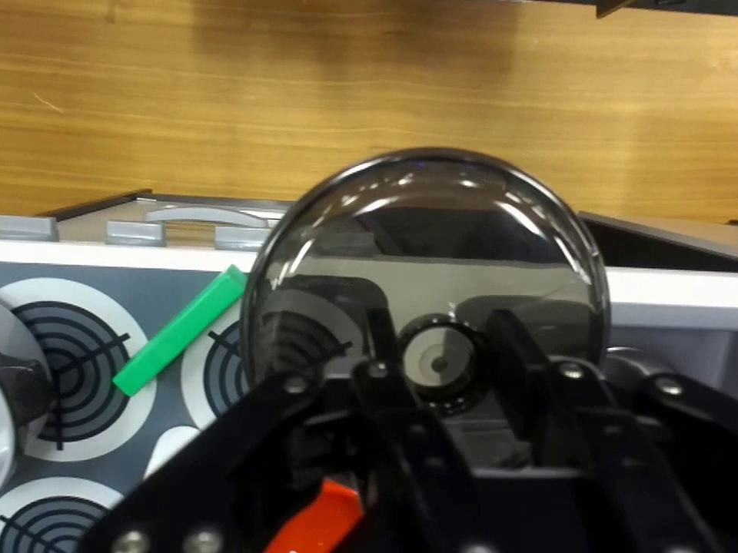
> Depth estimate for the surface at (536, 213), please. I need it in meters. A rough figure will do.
It's roughly 0.18 m from the lens.
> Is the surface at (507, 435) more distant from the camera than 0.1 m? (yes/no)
yes
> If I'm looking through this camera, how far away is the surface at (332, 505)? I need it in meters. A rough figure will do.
Estimated at 0.34 m.
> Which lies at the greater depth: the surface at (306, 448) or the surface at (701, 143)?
My answer is the surface at (701, 143).
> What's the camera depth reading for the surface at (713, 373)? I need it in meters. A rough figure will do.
I'd say 0.44 m.
